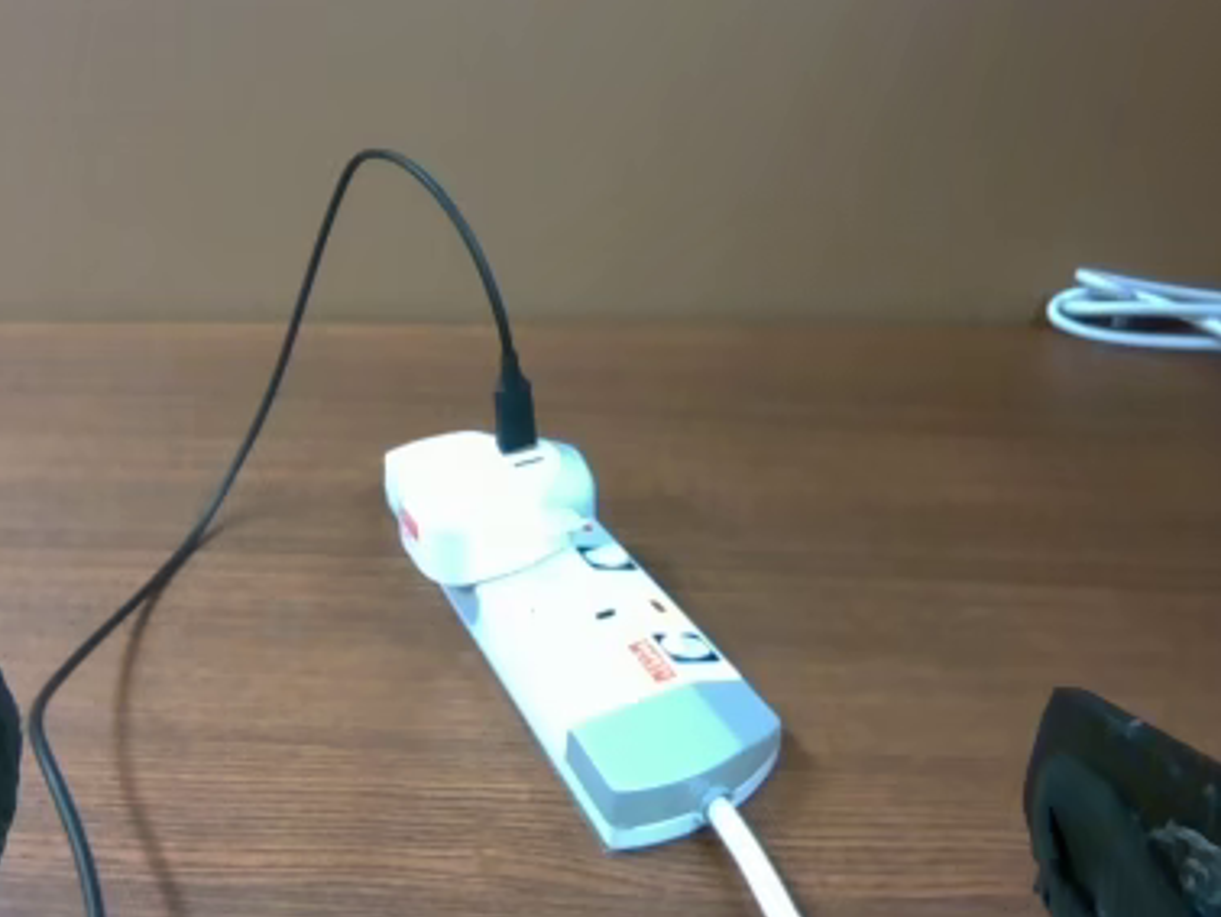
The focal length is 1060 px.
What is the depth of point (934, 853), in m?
0.303
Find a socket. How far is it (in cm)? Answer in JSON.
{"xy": [584, 646], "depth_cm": 34.6}
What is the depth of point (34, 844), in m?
0.306
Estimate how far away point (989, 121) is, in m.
0.599
